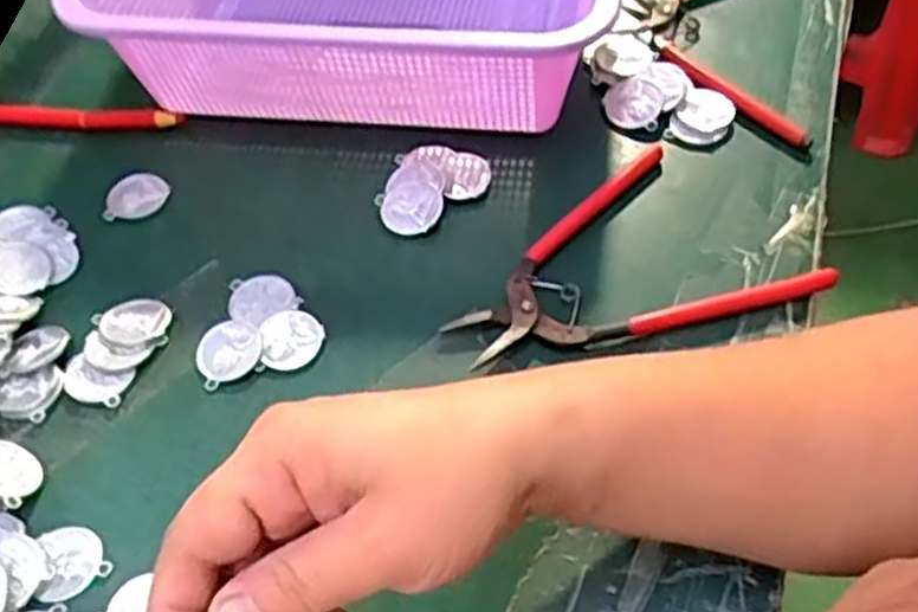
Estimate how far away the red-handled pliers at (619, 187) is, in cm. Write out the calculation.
Edge pixels: (471, 366), (836, 279)
Real size parallel to the image plane ≈ 17.3 cm
Size in pixels = √((836 - 471)² + (366 - 279)²) = 375 px
Focal length ≈ 870 px
Distance from the camera = focal length × real size / size in pixels = 870 × 17.3 / 375 = 40.1 cm
